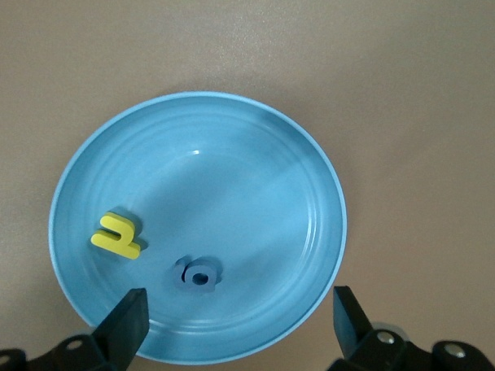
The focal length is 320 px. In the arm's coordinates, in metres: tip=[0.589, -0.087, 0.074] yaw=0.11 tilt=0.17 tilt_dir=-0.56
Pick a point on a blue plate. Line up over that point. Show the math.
Blue plate: pixel (221, 181)
Spot straight below the gripper: (232, 234)
Offset right in the picture ≈ -0.007 m
Offset up in the picture ≈ 0.041 m
Picture right, in the arm's axes = (cos(yaw), sin(yaw)) = (cos(0.11), sin(0.11)) = (0.994, 0.110)
Picture up, in the arm's axes = (-sin(yaw), cos(yaw)) = (-0.110, 0.994)
Move = offset right × picture right + offset up × picture up = -0.007 × (0.994, 0.110) + 0.041 × (-0.110, 0.994) = (-0.011, 0.040) m
Goal = tip + move = (0.589, -0.087) + (-0.011, 0.040) = (0.578, -0.047) m
Distance to move = √((-0.011)² + 0.040²) = 0.041 m
Lined up to begin with (within 0.02 m)? 0.041 ≥ 0.02, so no
